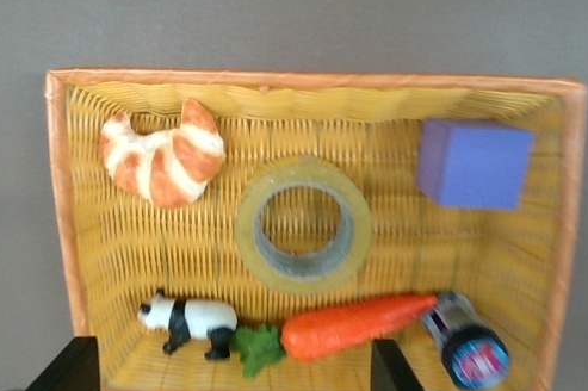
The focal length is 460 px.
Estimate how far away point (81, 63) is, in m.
0.40
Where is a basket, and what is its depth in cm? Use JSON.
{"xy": [125, 248], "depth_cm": 42.5}
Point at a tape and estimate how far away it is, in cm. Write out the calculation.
Location: (327, 268)
Opposite edges: (236, 225), (371, 225)
Size in pixels = 371 - 236 = 135 px
Actual size ≈ 10.8 cm
Depth = focal length · actual size / size in pixels = 460 · 10.8 / 135 = 36.8 cm
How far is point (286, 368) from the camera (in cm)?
42.1
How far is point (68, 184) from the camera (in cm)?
36.0
